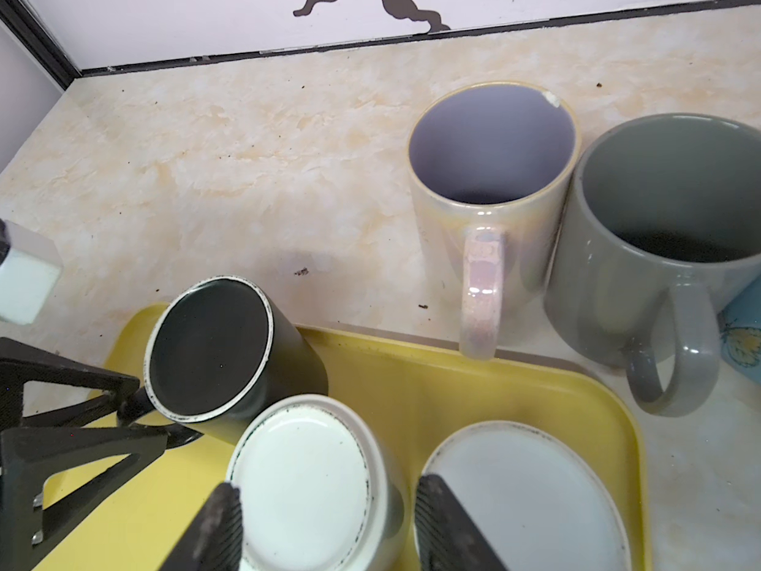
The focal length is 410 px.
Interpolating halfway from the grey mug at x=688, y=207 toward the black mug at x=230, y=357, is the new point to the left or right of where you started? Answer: Left
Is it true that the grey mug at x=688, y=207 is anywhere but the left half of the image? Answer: Yes
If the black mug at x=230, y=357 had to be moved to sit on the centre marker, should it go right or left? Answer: Right
